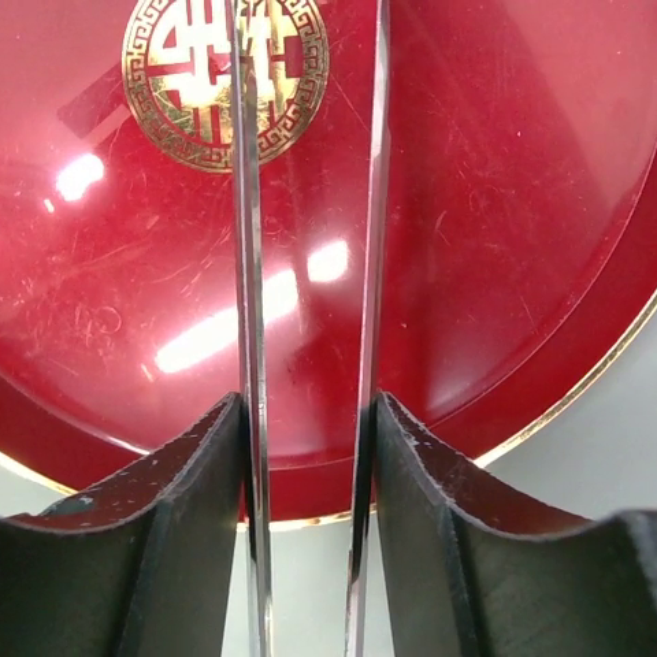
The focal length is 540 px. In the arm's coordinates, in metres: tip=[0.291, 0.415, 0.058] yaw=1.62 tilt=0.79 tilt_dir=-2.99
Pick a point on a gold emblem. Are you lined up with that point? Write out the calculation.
Gold emblem: pixel (177, 44)
Going straight down, the gripper lands at: (320, 382)
Offset right in the picture ≈ -0.048 m
Offset up in the picture ≈ 0.112 m
Picture right, in the arm's axes = (cos(yaw), sin(yaw)) = (cos(1.62), sin(1.62)) = (-0.049, 0.999)
Picture up, in the arm's axes = (-sin(yaw), cos(yaw)) = (-0.999, -0.049)
Move = offset right × picture right + offset up × picture up = -0.048 × (-0.049, 0.999) + 0.112 × (-0.999, -0.049) = (-0.110, -0.053) m
Goal = tip + move = (0.291, 0.415) + (-0.110, -0.053) = (0.181, 0.362) m
Distance to move = √((-0.110)² + (-0.053)²) = 0.122 m
Lined up (within 0.02 m)? 0.122 ≥ 0.02, so no
